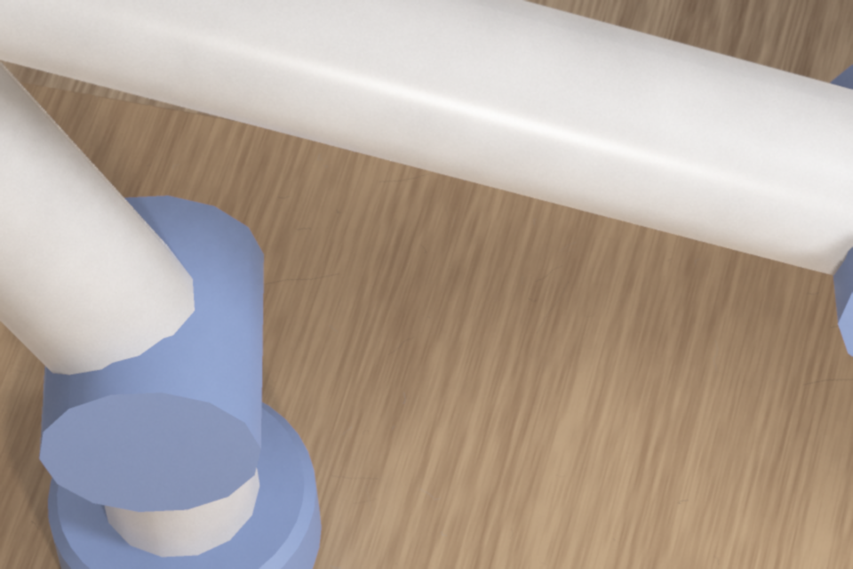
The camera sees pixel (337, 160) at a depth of 5 feet.
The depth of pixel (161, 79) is 3 feet.
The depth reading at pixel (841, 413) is 4 feet.
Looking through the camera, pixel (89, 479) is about 4 feet away.
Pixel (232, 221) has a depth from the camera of 4 feet.
